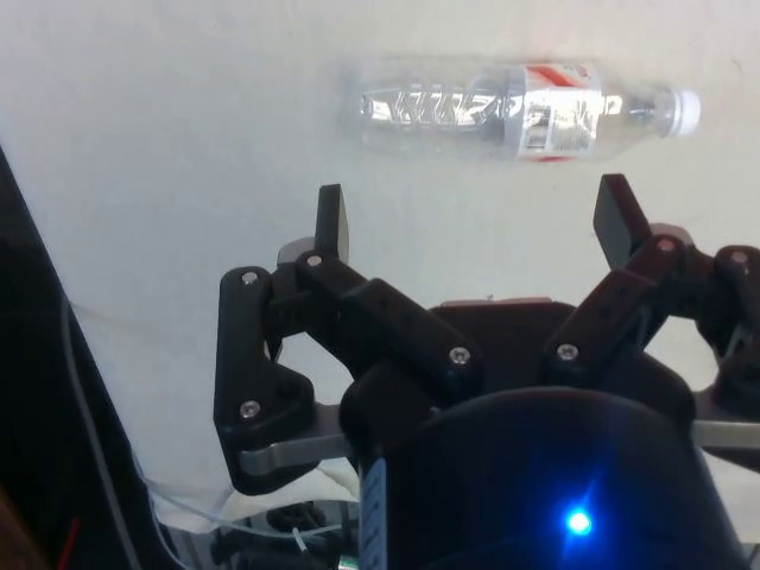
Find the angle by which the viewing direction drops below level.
50 degrees.

